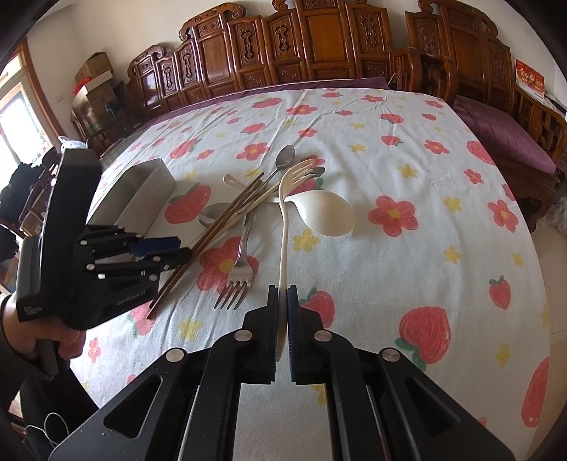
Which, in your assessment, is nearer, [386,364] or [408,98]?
[386,364]

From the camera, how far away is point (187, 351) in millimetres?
167

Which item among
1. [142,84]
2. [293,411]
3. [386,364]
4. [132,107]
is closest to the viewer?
[386,364]

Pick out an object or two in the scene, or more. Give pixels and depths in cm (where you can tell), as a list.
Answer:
- white plastic fork (283, 226)
- floral tablecloth (407, 265): 17.2 cm

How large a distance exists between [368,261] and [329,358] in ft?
0.439

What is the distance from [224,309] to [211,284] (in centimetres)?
3.3

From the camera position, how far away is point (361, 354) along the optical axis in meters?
0.071

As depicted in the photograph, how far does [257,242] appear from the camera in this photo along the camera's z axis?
8.85 inches

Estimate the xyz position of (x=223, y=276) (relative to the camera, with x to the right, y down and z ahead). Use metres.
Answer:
(-0.059, 0.037, 0.209)

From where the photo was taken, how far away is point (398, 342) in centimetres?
13.7

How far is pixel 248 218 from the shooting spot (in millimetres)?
248

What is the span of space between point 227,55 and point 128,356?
151.3 cm

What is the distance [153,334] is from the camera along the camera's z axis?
0.183 meters

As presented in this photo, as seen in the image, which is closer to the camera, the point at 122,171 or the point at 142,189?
the point at 142,189

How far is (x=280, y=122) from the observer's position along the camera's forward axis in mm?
395

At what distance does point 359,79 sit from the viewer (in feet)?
2.769

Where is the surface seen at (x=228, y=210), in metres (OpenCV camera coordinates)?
(-0.062, -0.032, 0.243)

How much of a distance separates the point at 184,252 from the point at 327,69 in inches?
47.66
